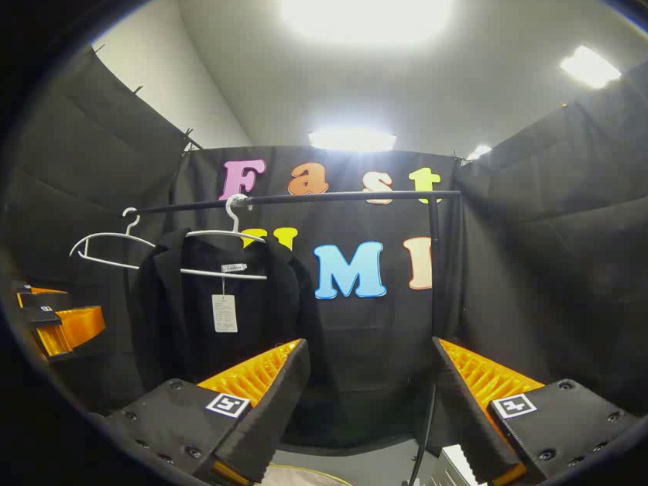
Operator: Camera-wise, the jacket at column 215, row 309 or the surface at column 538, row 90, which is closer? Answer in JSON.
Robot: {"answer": "jacket at column 215, row 309"}
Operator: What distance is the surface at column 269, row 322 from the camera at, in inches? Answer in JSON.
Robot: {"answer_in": 20.8}
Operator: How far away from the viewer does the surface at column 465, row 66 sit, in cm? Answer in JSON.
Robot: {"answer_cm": 147.1}
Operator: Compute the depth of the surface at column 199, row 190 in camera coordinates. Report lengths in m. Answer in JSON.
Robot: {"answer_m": 1.374}
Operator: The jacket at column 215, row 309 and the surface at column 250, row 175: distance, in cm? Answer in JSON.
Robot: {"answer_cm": 113.6}
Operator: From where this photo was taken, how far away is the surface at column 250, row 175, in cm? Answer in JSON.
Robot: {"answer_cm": 141.4}
